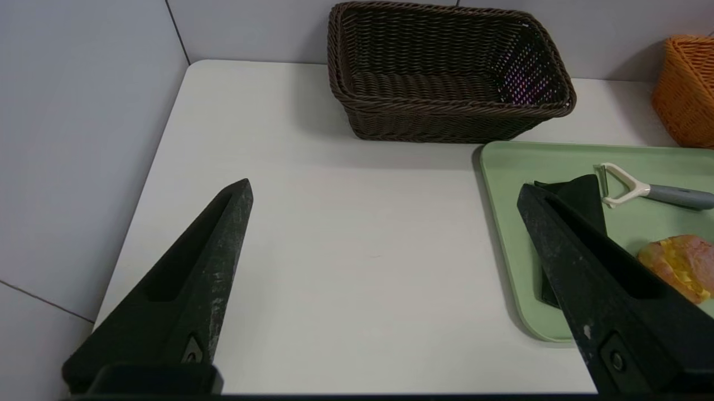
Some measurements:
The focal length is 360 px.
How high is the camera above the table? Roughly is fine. 15 in
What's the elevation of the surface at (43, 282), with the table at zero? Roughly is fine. 3 in
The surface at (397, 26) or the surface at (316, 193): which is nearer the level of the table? the surface at (316, 193)
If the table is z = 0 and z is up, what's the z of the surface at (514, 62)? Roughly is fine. 2 in
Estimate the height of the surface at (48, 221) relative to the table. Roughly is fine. 4 in
